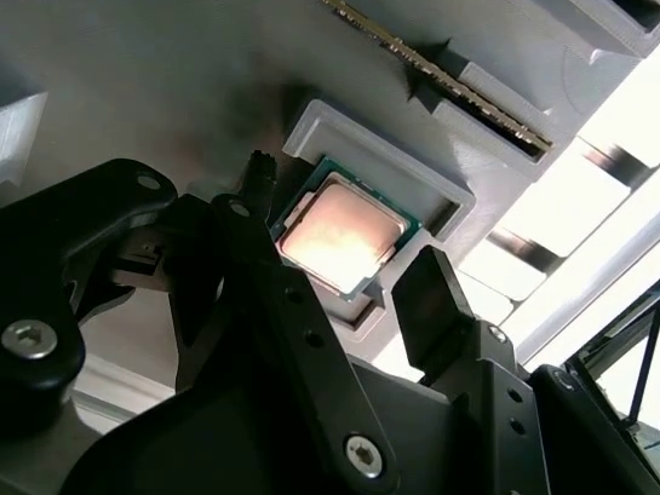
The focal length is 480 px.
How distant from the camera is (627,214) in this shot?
0.556ft

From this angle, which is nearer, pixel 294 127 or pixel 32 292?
pixel 32 292

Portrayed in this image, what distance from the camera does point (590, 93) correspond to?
142mm

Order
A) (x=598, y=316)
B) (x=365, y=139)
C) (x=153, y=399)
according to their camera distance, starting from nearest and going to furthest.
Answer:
1. (x=365, y=139)
2. (x=598, y=316)
3. (x=153, y=399)

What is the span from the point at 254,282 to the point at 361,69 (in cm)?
7.7

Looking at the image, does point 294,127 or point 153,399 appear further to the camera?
point 153,399

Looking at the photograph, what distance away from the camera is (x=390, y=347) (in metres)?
0.195

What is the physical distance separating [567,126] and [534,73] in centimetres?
2.1

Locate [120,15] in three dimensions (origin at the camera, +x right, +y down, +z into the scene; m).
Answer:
(-0.057, -0.063, 0.127)

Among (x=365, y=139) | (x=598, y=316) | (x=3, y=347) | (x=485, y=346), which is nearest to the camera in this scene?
(x=3, y=347)

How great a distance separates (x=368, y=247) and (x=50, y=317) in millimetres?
98

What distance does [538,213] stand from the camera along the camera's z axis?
0.549ft

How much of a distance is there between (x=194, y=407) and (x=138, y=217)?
0.151 ft

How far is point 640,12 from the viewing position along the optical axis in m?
0.111

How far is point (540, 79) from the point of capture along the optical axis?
0.456 feet

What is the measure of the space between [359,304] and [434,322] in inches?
1.46

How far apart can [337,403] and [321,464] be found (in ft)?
0.035

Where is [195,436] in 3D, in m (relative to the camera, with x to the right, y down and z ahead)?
(-0.018, 0.026, 0.064)

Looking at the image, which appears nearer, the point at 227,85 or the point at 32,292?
the point at 32,292

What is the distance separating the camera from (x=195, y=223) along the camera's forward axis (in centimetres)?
11.0

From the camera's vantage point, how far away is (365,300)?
0.164m

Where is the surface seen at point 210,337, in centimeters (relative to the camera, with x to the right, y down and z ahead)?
(-2.6, 1.9, 10.2)

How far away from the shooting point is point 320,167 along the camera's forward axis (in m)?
0.139
